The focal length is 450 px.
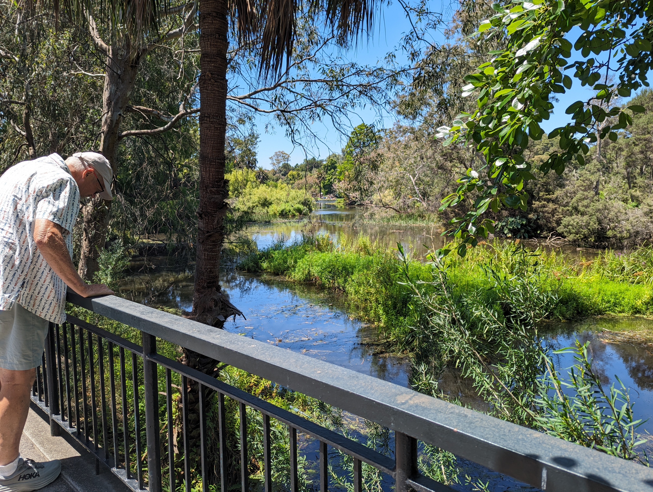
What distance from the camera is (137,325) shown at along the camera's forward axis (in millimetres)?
1739

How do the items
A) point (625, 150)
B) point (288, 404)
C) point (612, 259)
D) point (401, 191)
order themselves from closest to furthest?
point (288, 404) → point (612, 259) → point (401, 191) → point (625, 150)

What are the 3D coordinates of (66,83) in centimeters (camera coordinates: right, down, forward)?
(-433, -270, 755)

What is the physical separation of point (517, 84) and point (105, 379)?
18.7ft

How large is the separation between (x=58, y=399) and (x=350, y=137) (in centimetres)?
554

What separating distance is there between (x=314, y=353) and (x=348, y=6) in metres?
6.00

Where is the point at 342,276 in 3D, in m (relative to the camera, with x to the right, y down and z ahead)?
(0.48, 0.88, 13.21)

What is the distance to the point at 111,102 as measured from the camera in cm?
734

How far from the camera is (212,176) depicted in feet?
11.8

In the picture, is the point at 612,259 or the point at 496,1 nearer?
the point at 496,1

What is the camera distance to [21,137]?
8898 mm

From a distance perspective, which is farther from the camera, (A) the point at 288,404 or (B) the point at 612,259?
(B) the point at 612,259

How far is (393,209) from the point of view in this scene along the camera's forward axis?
26281mm

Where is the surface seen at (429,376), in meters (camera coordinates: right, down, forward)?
(0.82, 1.04, 3.63)

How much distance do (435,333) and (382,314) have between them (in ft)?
13.3

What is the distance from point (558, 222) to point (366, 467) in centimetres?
2315

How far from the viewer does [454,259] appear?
35.7ft

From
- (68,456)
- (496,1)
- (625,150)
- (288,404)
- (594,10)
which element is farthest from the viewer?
(625,150)

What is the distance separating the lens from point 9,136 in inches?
345

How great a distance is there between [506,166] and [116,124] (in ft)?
23.1

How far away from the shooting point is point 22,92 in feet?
24.8

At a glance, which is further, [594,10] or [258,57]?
[258,57]

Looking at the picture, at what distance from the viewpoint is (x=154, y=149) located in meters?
8.82
